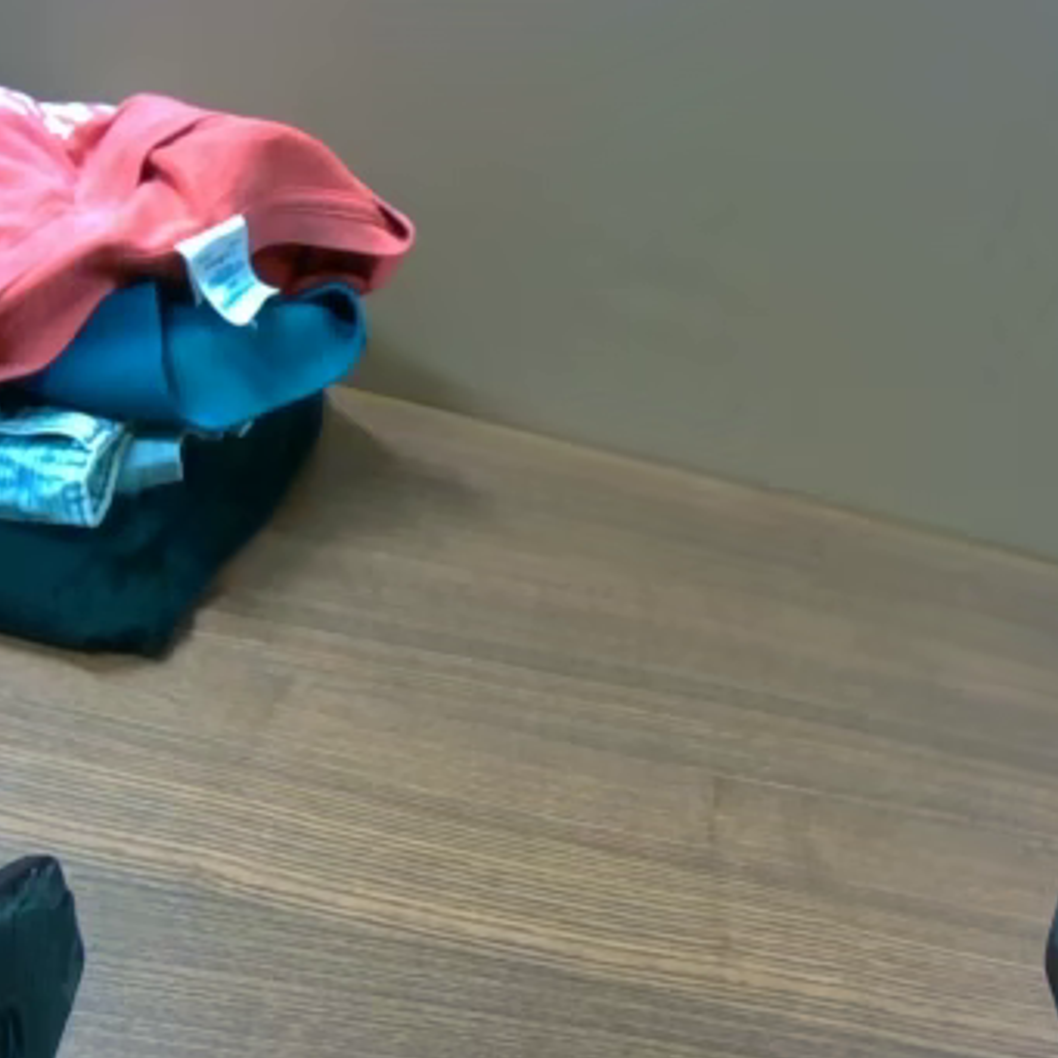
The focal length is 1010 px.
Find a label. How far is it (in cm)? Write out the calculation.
Pixel: (231, 286)
Opposite edges: (208, 230), (248, 321)
Apparent size = √((248 − 208)² + (321 − 230)²) = 99 px
Actual size ≈ 3.7 cm
Distance = focal length × actual size ÷ apparent size = 1010 × 3.7 ÷ 99 = 37.7 cm
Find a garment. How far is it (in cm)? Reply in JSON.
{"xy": [85, 591], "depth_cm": 35.4}
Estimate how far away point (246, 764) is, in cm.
33.4
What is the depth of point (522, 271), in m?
0.578
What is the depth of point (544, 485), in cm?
56.8
